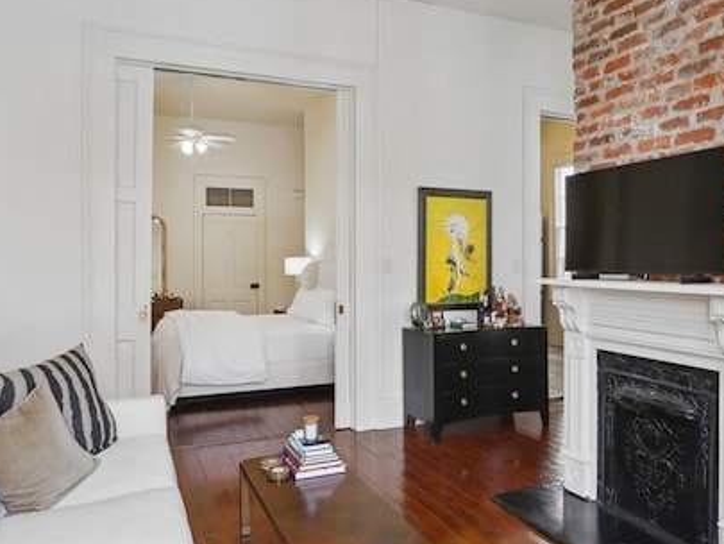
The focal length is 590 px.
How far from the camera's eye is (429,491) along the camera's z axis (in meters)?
3.37

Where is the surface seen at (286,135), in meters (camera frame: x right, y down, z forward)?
(-1.15, -2.11, 8.98)

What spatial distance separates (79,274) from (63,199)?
479mm

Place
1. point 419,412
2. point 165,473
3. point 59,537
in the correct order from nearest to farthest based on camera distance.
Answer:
1. point 59,537
2. point 165,473
3. point 419,412

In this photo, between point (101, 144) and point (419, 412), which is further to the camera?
point (419, 412)

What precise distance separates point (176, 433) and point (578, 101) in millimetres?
3608

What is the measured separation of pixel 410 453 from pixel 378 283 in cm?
128

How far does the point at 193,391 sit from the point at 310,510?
3.26m

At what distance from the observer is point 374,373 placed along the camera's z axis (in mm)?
4604

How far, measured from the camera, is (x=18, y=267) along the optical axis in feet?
11.7

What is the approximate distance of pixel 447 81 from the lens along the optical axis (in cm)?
478

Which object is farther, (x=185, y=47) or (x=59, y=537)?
(x=185, y=47)

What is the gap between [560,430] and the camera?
4502mm

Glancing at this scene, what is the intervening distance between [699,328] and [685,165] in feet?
2.29

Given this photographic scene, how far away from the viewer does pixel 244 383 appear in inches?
208

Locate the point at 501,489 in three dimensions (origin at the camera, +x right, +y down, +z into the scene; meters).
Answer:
(0.79, 1.23, 3.38)

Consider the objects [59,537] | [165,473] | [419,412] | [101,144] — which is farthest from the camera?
[419,412]

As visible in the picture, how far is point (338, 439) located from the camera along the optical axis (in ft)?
14.3

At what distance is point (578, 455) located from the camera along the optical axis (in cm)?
318

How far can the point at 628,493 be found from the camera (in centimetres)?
294

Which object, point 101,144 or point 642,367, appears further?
point 101,144

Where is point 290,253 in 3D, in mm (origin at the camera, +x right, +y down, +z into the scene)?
(-1095, -295, 9000)

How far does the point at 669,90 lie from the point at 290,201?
22.4ft
